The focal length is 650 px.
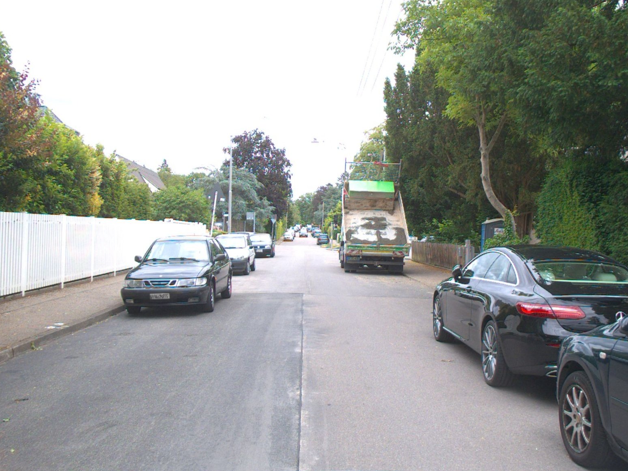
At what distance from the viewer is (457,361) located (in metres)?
8.17

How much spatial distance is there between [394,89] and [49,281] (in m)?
17.5

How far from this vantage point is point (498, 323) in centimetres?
698

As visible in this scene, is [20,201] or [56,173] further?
[56,173]

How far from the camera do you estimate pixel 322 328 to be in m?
10.8

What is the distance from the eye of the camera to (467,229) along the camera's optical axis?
28.1 meters

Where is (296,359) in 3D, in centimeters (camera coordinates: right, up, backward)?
(-22, -146, -813)

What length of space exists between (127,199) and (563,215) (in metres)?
14.4

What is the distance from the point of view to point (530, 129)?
14.2 metres

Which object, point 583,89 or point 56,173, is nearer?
point 583,89

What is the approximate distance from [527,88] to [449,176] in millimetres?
14207

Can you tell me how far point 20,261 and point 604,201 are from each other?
11419 mm

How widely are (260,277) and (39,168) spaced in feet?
33.2

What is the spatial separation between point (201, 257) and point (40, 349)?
584 centimetres

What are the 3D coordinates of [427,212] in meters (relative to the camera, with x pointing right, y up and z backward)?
(5.68, 1.11, -32.53)

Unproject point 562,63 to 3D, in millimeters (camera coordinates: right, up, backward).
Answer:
(4246, 2806, -11135)

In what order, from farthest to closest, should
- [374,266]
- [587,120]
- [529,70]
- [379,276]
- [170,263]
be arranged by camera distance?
1. [374,266]
2. [379,276]
3. [170,263]
4. [587,120]
5. [529,70]

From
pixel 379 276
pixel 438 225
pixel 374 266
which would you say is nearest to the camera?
pixel 379 276

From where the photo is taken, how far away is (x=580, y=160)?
49.1 feet

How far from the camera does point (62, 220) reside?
598 inches

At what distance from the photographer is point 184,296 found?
12.1m

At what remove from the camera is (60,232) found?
49.5ft

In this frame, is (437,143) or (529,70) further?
(437,143)
